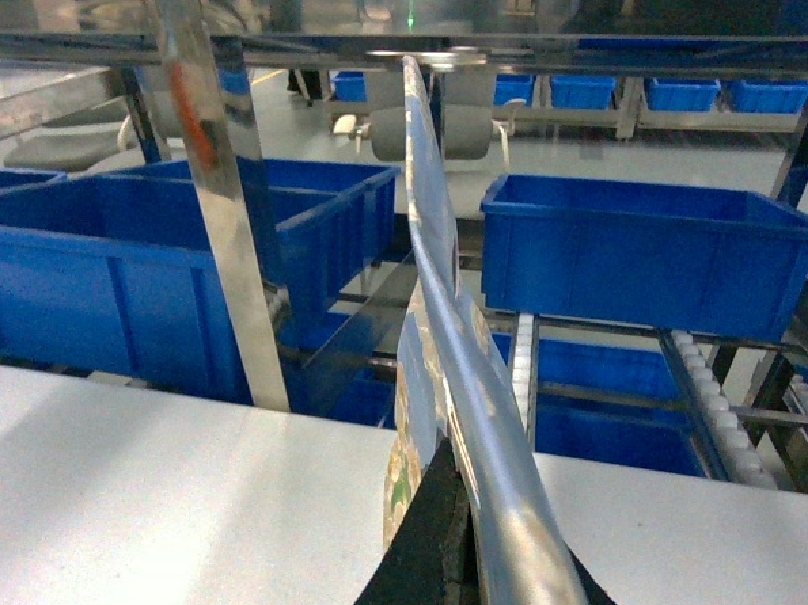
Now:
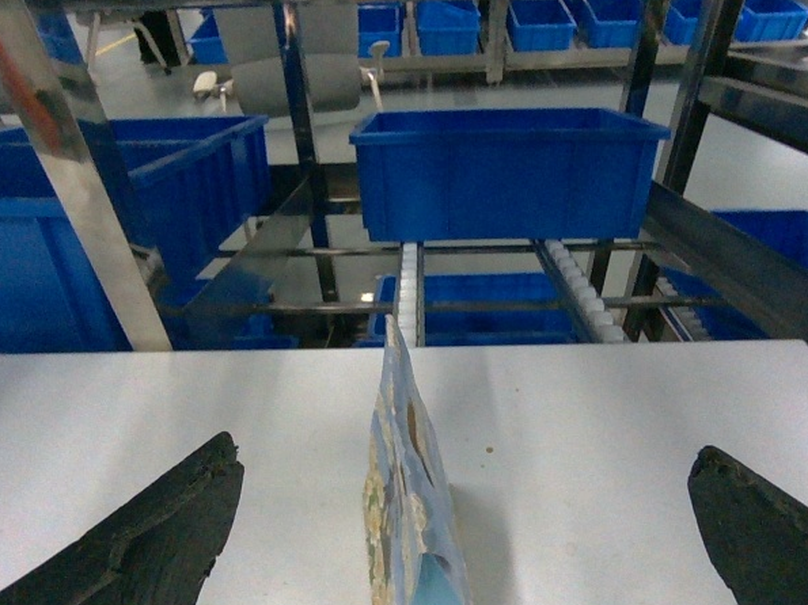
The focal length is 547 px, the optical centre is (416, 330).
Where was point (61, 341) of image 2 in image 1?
[190, 377]
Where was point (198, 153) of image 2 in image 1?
[336, 208]
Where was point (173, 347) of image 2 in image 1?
[290, 405]
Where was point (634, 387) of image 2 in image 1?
[777, 544]
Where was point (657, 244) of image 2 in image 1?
[801, 349]
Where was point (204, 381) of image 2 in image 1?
[316, 450]
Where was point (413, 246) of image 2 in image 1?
[529, 318]
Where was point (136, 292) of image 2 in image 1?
[267, 354]
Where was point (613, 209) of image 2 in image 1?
[754, 307]
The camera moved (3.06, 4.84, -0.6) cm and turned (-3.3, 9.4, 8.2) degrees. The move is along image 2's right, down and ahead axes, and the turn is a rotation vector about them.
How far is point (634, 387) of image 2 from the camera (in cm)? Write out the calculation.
Match in image 1: (777, 544)
Lens distortion: small
With the camera's turn undone = (777, 544) rotated by (3.3, -9.4, -8.2) degrees = (676, 450)
Parallax in y = 450 - 387 = 63 px
Pixels from centre = 450 - 330 = 120 px
Depth = (focal length * move down - pixels from centre * move ahead) / parallax = (547 * 4.84 - 120 * (-0.6)) / 63 = (2647.48 - (-72)) / 63 = 2719.48 / 63 = 43.2 cm
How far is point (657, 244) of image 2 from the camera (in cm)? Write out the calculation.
Match in image 1: (801, 349)
Lens distortion: small
With the camera's turn undone = (801, 349) rotated by (3.3, -9.4, -8.2) degrees = (677, 273)
Parallax in y = 273 - 244 = 29 px
Pixels from centre = 273 - 330 = -57 px
Depth = (focal length * move down - pixels from centre * move ahead) / parallax = (547 * 4.84 - (-57) * (-0.6)) / 29 = (2647.48 - 34.2) / 29 = 2613.28 / 29 = 90.1 cm
